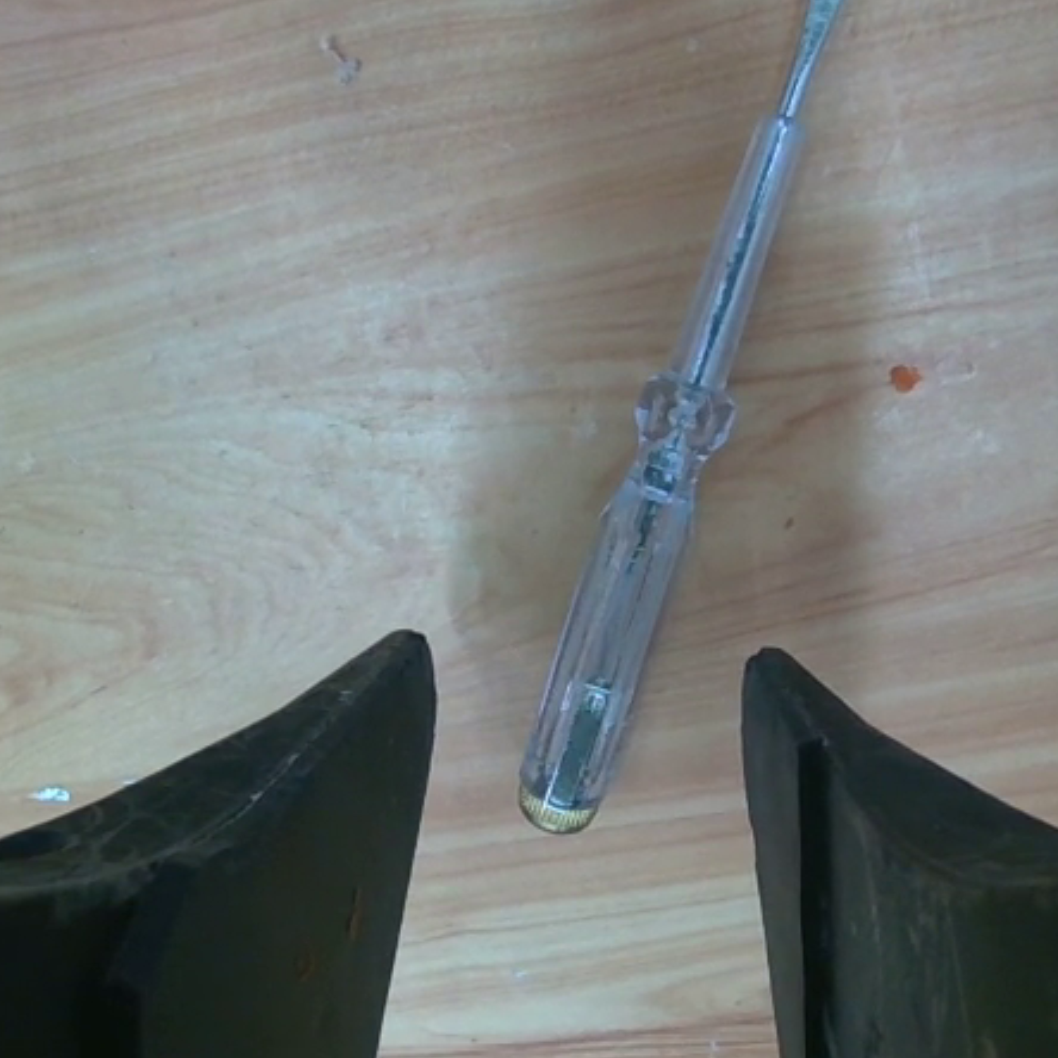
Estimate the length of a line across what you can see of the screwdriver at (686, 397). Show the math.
Actual size ≈ 1.3 cm
Endpoints: (646, 384), (732, 413)
Size in pixels = √((732 - 646)² + (413 - 384)²) = 91 px
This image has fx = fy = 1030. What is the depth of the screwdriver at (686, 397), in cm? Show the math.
Distance = focal length × actual size / size in pixels = 1030 × 1.3 / 91 = 14.7 cm
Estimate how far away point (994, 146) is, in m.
0.130
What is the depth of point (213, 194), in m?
0.141
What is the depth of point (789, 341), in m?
0.141
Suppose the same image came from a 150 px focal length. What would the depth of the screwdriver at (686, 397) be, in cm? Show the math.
Distance = focal length × actual size / size in pixels = 150 × 1.3 / 91 = 2.1 cm
